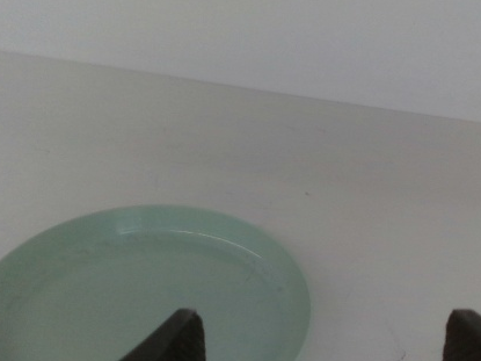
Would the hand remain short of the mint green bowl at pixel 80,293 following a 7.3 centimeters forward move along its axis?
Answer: yep
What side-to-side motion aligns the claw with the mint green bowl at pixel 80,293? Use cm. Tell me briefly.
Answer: I'd say 14.2 centimeters left.
